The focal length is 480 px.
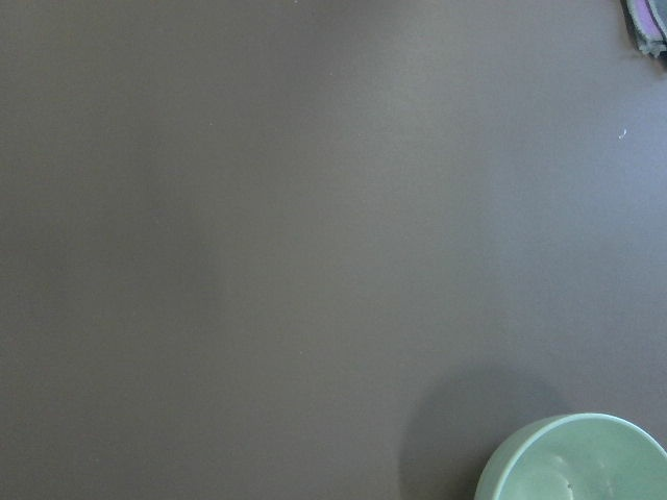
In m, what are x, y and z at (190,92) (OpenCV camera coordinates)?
(-0.094, -0.105, 0.317)

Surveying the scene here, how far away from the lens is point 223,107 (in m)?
0.320

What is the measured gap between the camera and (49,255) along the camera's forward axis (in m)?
0.284

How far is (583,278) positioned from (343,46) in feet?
0.793

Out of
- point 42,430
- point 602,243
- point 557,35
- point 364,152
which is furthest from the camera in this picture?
point 557,35

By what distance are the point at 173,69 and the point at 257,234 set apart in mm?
123

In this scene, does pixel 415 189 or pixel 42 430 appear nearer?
pixel 42 430

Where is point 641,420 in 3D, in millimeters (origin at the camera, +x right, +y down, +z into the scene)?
(220, 120, 345)

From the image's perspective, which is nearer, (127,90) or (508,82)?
(127,90)

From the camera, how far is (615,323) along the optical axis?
354 mm

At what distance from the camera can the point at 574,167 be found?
369 mm

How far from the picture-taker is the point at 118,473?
27.2 cm

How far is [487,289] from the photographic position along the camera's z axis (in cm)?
33.7

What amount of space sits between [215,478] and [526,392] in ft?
0.688

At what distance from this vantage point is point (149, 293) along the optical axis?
292 millimetres

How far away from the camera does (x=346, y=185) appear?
0.329 meters

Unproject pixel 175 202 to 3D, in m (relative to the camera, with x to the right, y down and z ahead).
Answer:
(-0.099, -0.032, 0.304)

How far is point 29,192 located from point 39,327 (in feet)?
0.264

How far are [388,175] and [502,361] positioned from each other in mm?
150

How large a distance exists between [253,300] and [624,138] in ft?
1.036

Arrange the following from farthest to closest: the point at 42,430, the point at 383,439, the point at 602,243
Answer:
the point at 602,243 → the point at 383,439 → the point at 42,430

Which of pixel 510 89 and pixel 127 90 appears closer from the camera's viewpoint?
pixel 127 90

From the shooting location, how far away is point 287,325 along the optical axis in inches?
12.01
